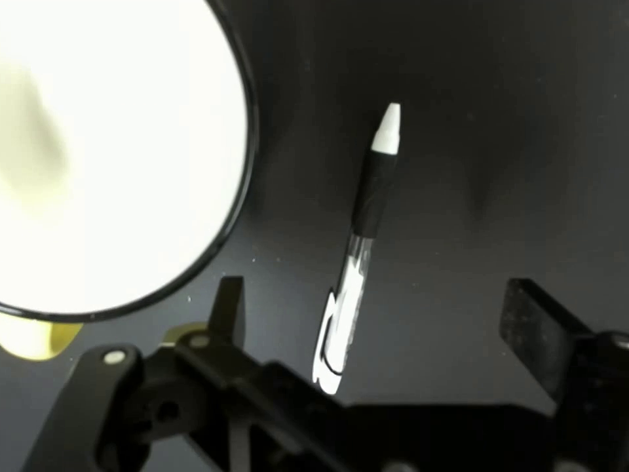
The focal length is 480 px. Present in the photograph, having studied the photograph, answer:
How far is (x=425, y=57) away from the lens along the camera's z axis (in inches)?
7.55

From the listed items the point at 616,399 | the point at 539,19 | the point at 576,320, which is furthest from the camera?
the point at 539,19

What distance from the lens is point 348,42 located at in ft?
0.614

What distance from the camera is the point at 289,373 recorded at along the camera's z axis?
0.314 feet

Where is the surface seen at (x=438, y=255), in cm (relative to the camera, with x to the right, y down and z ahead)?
(5.5, 0.9, 21.7)

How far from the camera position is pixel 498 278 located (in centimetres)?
22.4

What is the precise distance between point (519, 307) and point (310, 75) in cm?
11.3

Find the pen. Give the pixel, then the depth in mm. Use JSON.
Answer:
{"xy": [365, 210], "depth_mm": 202}

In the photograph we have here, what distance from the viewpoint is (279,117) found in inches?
7.60

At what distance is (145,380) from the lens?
10.7cm

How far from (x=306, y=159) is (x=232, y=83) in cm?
9.4

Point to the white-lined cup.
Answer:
(146, 157)

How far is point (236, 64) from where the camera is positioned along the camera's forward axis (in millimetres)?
106

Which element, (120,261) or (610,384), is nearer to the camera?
(610,384)

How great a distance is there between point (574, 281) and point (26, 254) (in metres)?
0.222

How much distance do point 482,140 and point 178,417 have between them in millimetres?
159

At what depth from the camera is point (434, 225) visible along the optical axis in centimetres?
21.3

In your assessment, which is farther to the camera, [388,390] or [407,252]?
[388,390]

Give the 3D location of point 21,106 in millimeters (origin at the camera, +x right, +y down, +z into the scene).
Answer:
(-103, -46, 164)
